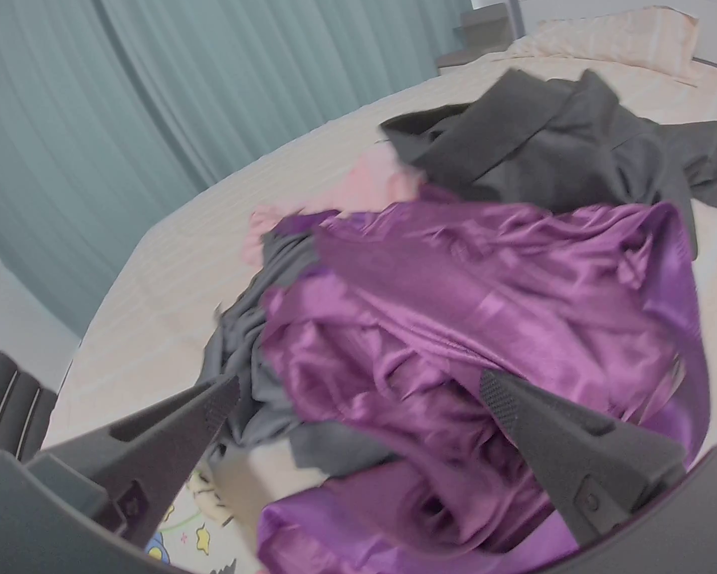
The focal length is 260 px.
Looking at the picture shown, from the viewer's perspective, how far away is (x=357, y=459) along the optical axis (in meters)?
0.113

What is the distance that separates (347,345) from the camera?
12.9 centimetres

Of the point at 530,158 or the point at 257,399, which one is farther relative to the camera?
the point at 257,399

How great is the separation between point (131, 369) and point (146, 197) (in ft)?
4.050

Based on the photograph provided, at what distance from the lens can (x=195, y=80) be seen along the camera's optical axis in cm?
78.1

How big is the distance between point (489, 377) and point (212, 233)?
543 mm

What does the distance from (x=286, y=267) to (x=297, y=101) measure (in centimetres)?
116.3

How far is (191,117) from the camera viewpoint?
34.47 inches

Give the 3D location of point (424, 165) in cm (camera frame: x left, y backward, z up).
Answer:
(-4.0, -13.9, 7.1)

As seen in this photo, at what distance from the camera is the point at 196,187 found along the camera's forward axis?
110.8cm

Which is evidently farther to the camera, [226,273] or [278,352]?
[226,273]

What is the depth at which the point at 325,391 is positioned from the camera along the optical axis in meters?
0.127

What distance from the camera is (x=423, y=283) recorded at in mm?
119

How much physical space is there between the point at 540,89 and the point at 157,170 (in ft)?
4.863

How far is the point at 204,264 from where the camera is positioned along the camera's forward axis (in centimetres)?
39.2

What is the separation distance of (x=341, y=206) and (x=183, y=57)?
4.103ft

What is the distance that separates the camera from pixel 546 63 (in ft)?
1.653

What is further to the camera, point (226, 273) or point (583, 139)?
point (226, 273)

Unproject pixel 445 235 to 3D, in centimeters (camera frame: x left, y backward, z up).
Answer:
(-4.9, -13.9, 2.8)

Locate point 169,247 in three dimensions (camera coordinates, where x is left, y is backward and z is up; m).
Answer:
(0.476, -0.553, 0.087)

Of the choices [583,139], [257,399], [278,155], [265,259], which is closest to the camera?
[583,139]

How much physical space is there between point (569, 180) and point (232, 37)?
134.1cm

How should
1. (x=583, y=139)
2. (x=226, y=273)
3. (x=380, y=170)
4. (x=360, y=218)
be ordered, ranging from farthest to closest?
(x=226, y=273) → (x=380, y=170) → (x=360, y=218) → (x=583, y=139)
